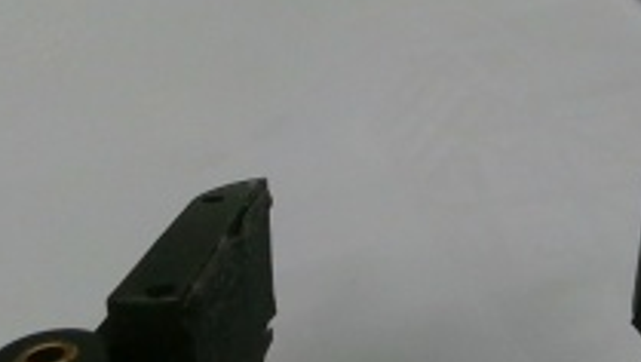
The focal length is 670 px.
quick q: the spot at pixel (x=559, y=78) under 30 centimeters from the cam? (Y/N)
Y
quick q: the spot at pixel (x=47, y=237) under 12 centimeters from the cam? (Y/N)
N
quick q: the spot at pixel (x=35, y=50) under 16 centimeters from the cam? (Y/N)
N
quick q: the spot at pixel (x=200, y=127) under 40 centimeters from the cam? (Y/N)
Y
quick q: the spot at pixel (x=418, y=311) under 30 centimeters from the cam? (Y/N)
Y
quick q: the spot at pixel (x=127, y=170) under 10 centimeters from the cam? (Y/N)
N
